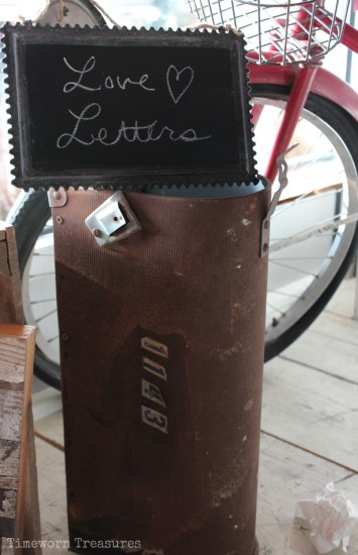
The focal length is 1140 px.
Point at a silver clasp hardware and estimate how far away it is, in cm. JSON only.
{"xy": [113, 220], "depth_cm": 170.6}
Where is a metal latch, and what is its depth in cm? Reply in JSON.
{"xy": [274, 200], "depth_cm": 174.1}
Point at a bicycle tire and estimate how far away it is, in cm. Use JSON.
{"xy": [25, 240], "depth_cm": 213.7}
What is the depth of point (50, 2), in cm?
192.3
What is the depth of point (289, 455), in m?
2.307
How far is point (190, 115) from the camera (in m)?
1.700
